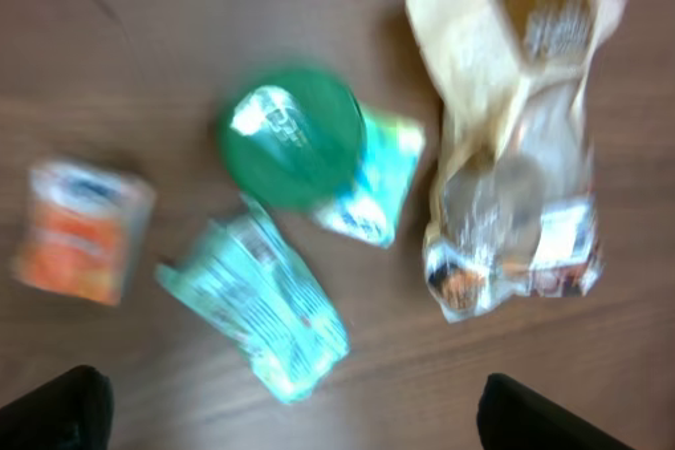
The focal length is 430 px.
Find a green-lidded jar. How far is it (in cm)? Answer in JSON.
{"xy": [292, 124], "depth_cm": 18.9}
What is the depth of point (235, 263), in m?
0.27
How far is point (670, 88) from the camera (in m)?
0.31
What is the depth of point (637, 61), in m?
0.30
